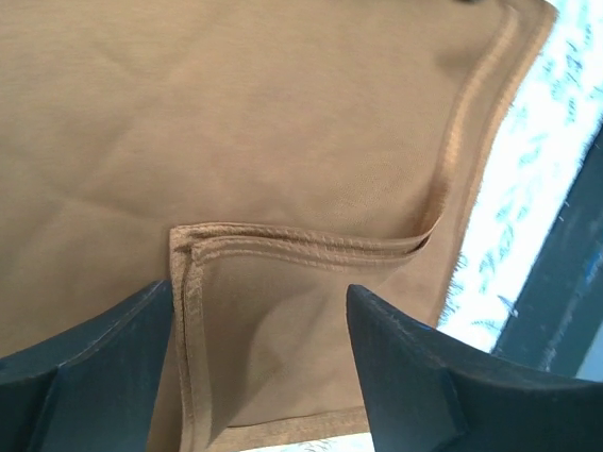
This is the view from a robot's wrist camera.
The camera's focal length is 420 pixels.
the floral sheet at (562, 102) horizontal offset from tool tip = 7.1 inches to the right.
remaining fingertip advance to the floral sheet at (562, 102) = 5.5 inches.
